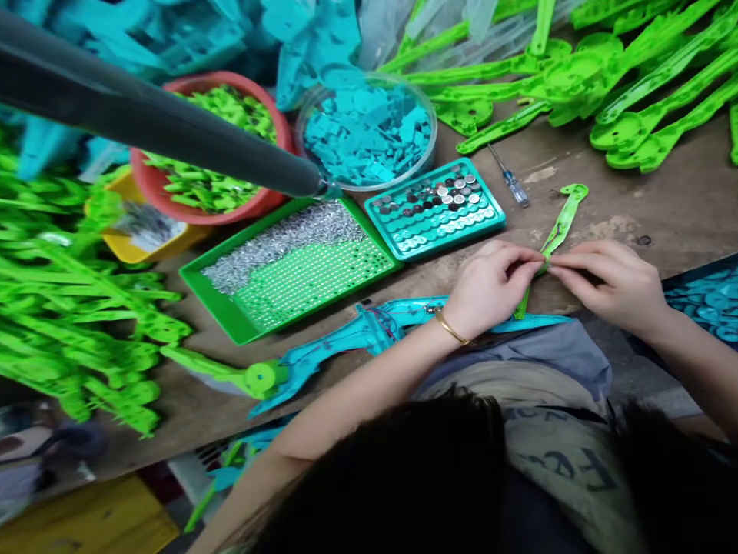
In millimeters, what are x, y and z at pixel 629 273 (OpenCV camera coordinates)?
(184, -4, 122)

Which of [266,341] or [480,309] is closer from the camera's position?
[480,309]

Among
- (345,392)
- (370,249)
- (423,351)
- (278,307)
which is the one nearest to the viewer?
(423,351)

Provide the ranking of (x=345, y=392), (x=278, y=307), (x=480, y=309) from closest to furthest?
(x=480, y=309) < (x=345, y=392) < (x=278, y=307)

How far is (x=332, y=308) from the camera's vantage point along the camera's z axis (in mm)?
370

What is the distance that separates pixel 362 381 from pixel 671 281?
0.710m

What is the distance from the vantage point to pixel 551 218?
0.216 metres

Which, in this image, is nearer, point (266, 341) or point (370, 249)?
point (370, 249)

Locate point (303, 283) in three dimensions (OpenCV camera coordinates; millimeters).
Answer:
(-75, 10, 381)

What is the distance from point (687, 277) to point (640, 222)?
1.522 ft

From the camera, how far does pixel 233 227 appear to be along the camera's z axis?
42.3 cm

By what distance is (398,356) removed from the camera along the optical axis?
22.6 cm

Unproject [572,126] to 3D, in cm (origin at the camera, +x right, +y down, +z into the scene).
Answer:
(19.8, -21.2, 19.6)

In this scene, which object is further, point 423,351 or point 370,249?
point 370,249

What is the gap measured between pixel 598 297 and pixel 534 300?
0.082 metres

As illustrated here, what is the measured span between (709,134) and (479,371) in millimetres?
449

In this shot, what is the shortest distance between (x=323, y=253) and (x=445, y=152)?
21.9 cm

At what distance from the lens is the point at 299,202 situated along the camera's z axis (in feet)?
1.142

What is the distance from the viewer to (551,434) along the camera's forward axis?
0.161 metres

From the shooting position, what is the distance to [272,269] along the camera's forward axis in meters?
0.404

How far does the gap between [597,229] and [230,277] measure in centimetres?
46.8

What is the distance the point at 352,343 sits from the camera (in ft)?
1.150

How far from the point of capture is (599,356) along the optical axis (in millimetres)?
286
